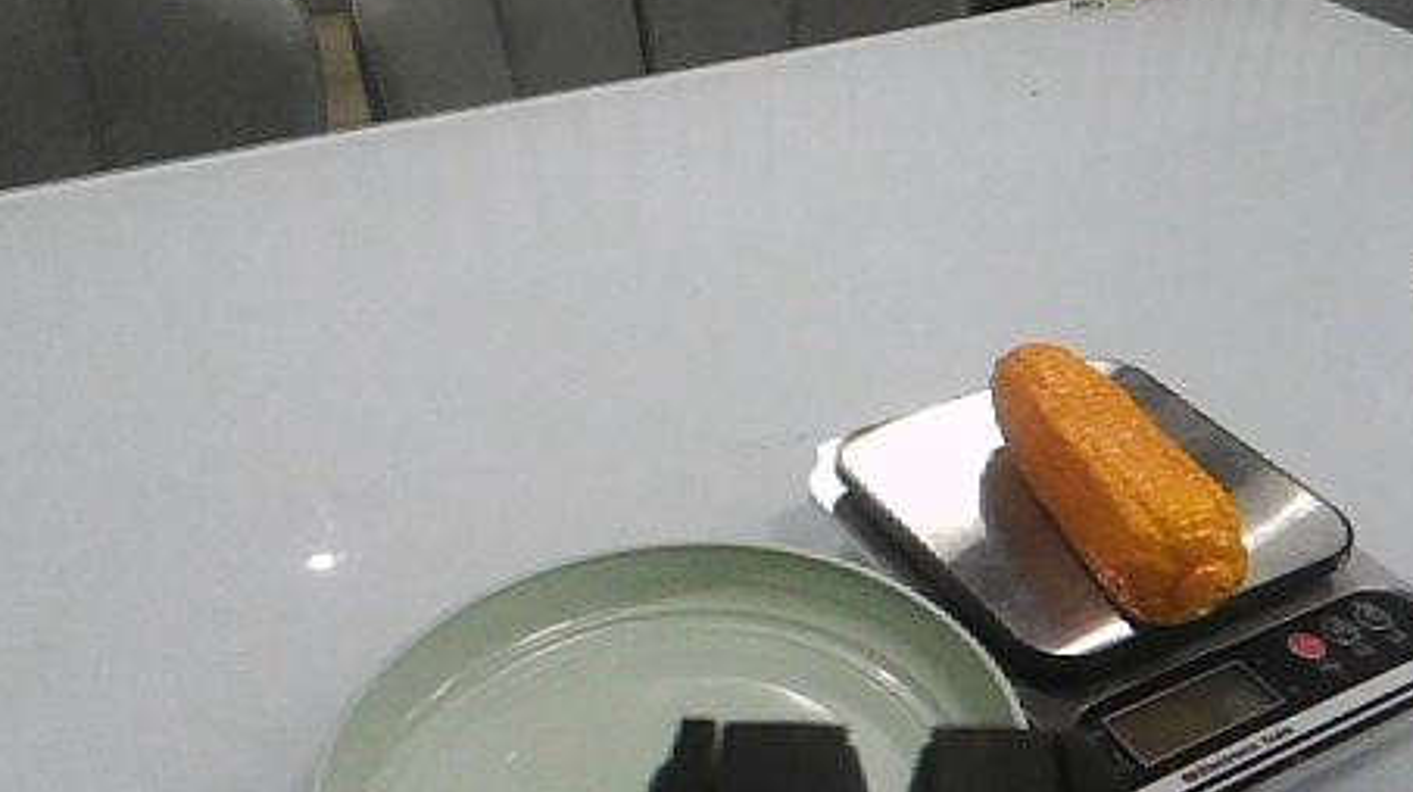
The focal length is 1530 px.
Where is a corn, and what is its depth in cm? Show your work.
Position in the image: (1140, 509)
Edges: (1056, 520), (1170, 437)
Span in pixels = sqrt((1170 - 1056)**2 + (520 - 437)**2) = 141 px
True span ~ 4.4 cm
Distance = focal length * true span / span in pixels = 1530 * 4.4 / 141 = 47.7 cm
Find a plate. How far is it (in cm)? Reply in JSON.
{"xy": [488, 768], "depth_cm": 44.6}
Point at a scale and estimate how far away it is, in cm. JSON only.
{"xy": [1327, 650], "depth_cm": 48.1}
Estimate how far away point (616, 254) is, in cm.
74.4
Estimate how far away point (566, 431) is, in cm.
61.4
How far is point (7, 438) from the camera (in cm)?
60.2
